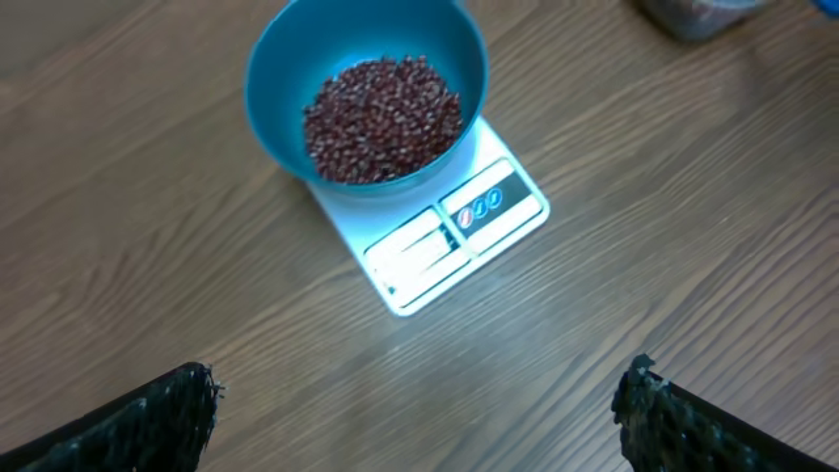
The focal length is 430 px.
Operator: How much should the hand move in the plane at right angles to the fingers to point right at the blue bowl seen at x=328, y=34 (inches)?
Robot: Left by 2.9 inches, up by 2.7 inches.
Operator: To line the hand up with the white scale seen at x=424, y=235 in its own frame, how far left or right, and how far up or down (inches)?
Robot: Right by 0.1 inches, down by 3.1 inches.
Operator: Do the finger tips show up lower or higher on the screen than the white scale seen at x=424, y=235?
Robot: Lower.
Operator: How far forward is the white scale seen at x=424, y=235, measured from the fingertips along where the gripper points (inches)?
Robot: 9.4 inches.
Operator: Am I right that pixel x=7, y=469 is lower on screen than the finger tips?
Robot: Yes.
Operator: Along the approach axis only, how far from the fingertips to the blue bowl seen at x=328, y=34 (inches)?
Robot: 12.1 inches.
